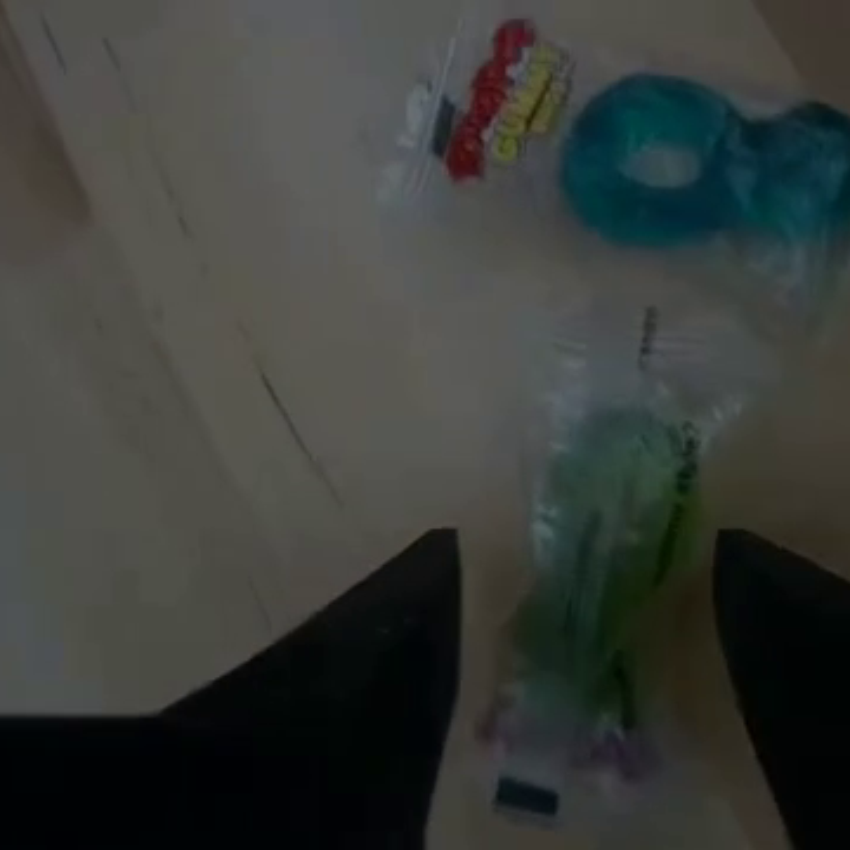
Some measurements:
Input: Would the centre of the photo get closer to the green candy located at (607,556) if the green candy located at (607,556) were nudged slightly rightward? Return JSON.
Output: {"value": "no"}
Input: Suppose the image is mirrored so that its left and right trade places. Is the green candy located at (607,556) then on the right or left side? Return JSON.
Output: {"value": "left"}
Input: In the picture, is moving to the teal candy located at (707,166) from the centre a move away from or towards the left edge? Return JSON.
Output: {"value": "away from"}
